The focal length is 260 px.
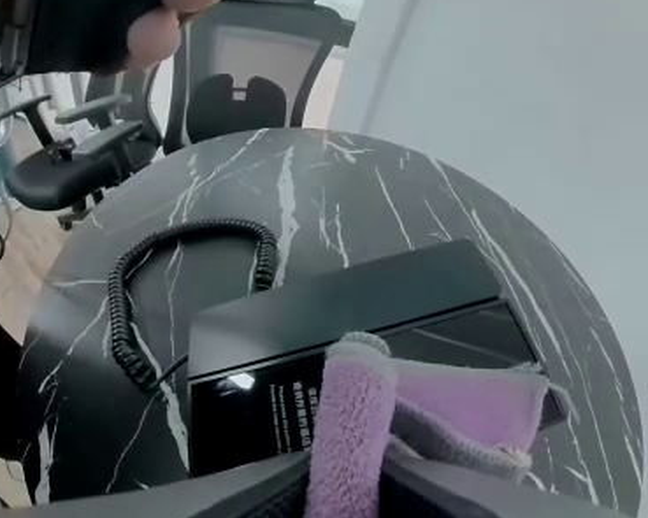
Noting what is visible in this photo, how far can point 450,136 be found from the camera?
28.14 inches

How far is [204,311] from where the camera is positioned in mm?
169

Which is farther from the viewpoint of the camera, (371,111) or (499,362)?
(371,111)

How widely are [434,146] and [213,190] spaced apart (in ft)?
2.23

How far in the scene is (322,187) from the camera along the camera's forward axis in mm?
367

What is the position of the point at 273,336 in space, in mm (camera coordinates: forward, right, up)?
(146, -30, -43)

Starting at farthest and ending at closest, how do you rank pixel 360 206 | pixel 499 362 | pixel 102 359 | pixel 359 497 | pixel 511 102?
pixel 511 102 → pixel 360 206 → pixel 102 359 → pixel 499 362 → pixel 359 497

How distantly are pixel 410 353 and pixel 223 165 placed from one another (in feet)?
1.14

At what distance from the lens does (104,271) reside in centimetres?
20.8

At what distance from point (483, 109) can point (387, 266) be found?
739 mm

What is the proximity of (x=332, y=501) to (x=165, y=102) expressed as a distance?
121.6 centimetres

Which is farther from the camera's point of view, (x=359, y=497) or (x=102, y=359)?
(x=102, y=359)

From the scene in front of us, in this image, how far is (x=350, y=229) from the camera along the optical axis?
1.022 feet

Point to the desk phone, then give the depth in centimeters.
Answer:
(341, 309), 14.7 centimeters

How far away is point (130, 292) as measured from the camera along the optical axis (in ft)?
0.66

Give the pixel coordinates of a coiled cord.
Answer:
(118, 299)

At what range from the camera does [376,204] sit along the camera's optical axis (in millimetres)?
365

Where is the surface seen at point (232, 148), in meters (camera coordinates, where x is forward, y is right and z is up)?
(0.403, -0.138, 0.172)

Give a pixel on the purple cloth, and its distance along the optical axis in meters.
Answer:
(348, 402), 0.084 meters

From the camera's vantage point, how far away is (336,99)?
799 millimetres
